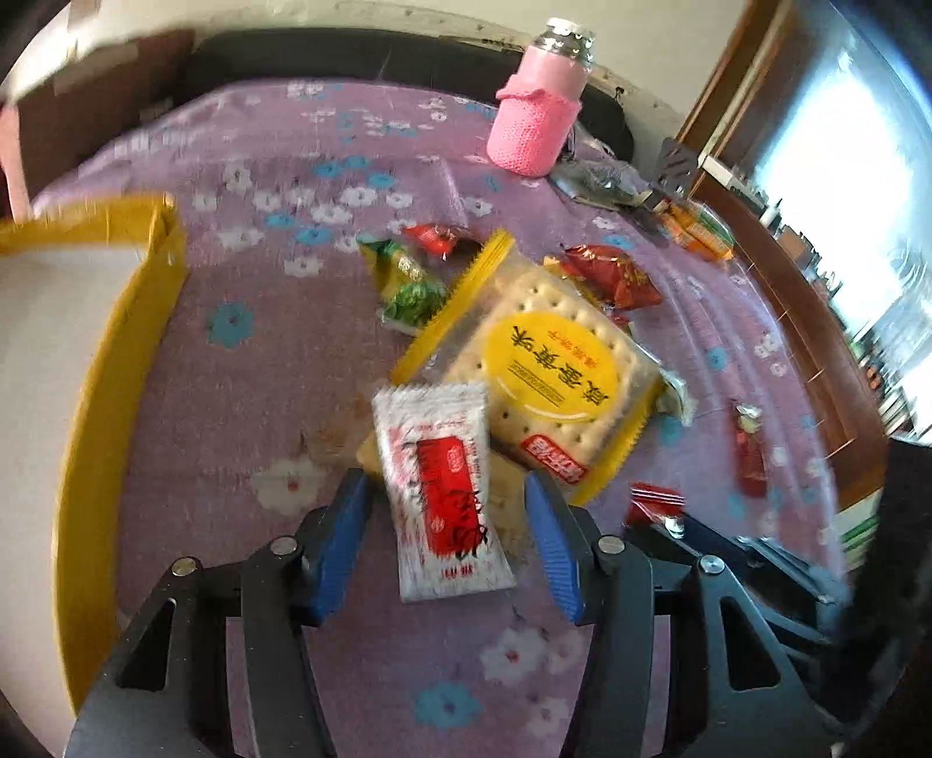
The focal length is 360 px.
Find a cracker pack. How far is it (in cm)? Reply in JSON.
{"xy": [574, 390], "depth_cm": 13.4}
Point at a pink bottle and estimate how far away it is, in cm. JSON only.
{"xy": [539, 109], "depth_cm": 26.5}
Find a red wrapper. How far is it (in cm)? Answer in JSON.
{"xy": [606, 267], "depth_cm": 21.9}
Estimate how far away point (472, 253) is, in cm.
20.1
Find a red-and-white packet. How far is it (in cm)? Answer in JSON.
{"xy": [431, 432], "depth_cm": 11.9}
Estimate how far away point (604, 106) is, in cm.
102.6
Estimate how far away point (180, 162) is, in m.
0.196
